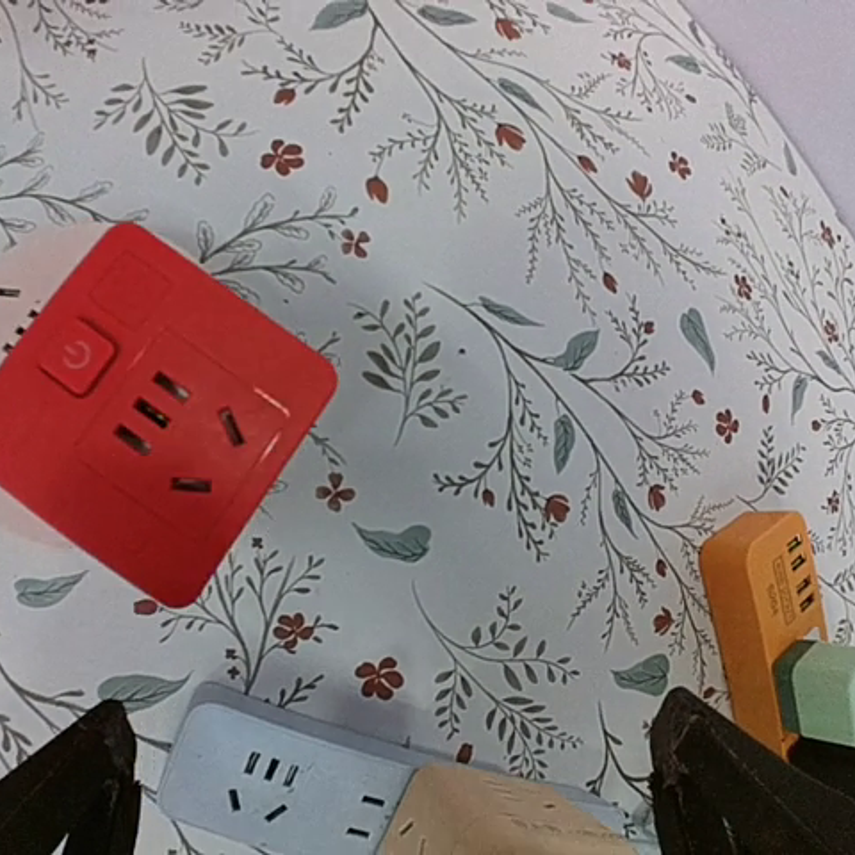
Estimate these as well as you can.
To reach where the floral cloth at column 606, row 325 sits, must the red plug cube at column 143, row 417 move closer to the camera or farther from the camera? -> farther
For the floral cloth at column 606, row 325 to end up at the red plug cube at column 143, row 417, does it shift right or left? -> left
